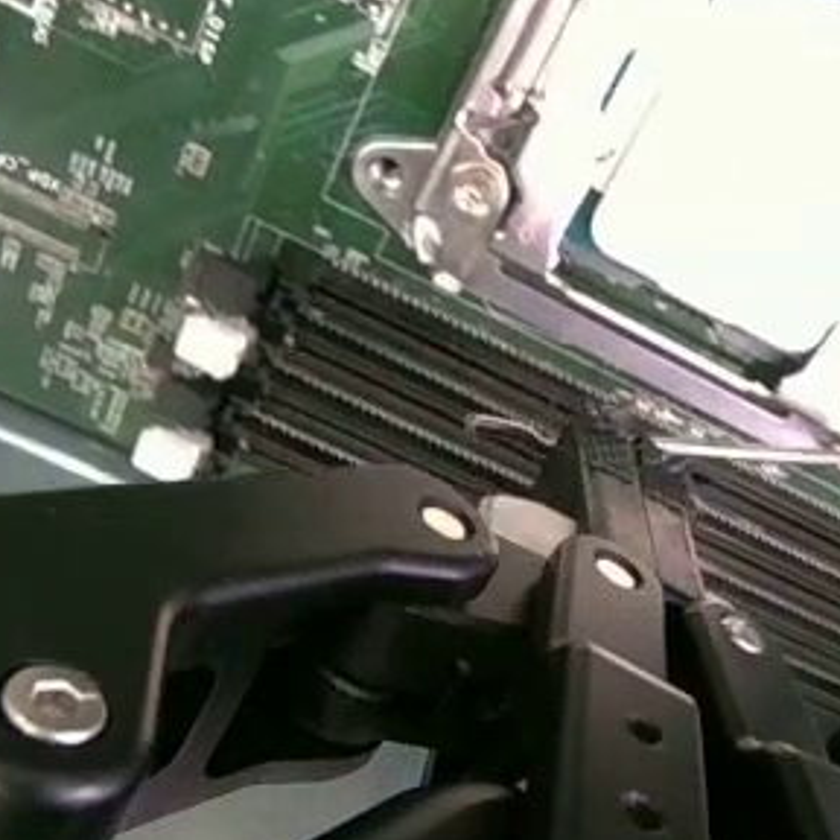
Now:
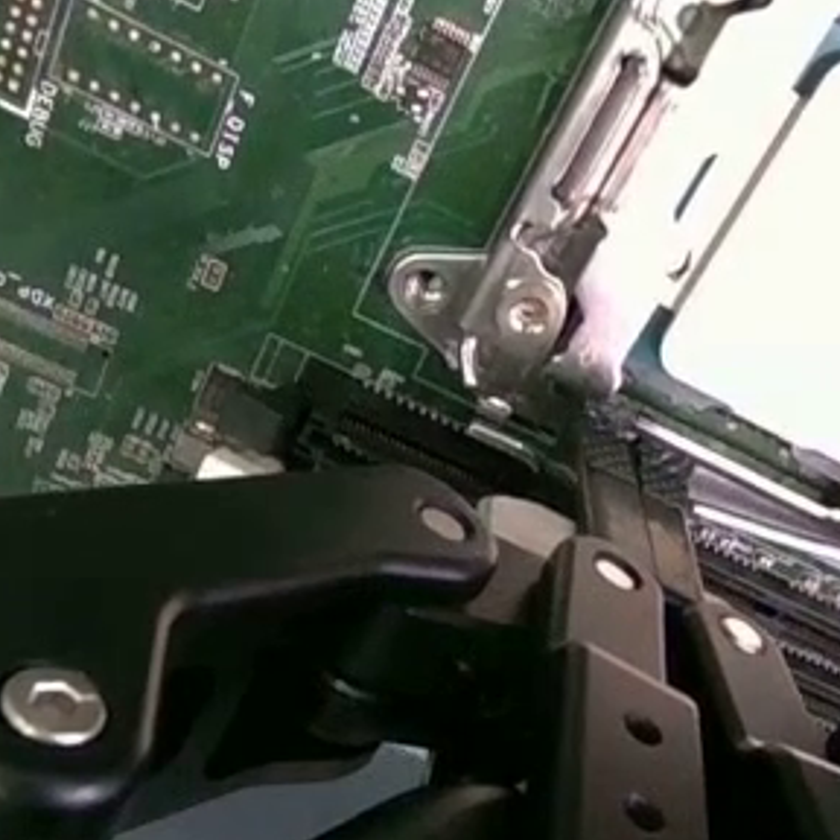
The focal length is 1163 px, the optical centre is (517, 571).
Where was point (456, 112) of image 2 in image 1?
[409, 12]
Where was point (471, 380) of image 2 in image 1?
[425, 258]
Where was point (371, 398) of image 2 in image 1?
[339, 275]
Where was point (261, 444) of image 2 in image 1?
[238, 309]
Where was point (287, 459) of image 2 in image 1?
[261, 324]
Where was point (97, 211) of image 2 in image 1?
[96, 102]
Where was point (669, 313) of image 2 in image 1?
[599, 195]
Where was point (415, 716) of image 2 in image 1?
on the gripper
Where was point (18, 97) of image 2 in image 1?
out of view
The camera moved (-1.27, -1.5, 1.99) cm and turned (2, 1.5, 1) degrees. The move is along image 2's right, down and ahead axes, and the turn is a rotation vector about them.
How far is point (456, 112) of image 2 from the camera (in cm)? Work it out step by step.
In image 1: (409, 12)
Lens distortion: small
Without the rotation = (409, 12) rotated by (-2, -1.5, -1) degrees = (371, 62)
Disparity in x = 371 - 456 = -85 px
Pixels from centre = 371 - 517 = -146 px
Depth = (focal length · move right - pixels from centre · move ahead) / disparity = (1163 · (-1.27) - (-146) · 1.99) / (-85) = (-1477.01 - (-290.54)) / (-85) = -1186.47 / (-85) = 14.0 cm
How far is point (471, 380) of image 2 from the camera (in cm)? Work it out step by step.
In image 1: (425, 258)
Lens distortion: small
Without the rotation = (425, 258) rotated by (-2, -1.5, -1) degrees = (390, 302)
Disparity in x = 390 - 471 = -81 px
Pixels from centre = 390 - 517 = -127 px
Depth = (focal length · move right - pixels from centre · move ahead) / disparity = (1163 · (-1.27) - (-127) · 1.99) / (-81) = (-1477.01 - (-252.73)) / (-81) = -1224.28 / (-81) = 15.1 cm
